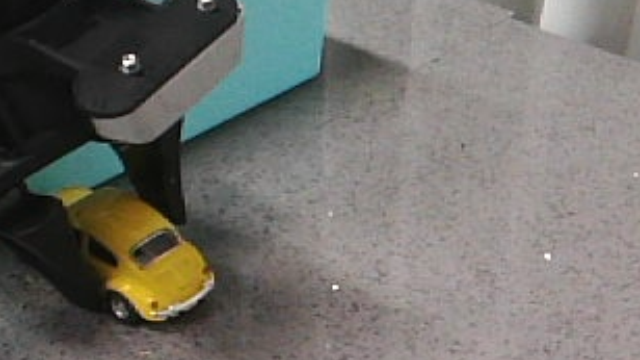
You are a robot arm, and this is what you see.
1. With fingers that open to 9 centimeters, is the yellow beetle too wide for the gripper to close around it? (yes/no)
no
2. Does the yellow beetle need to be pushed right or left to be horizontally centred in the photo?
right
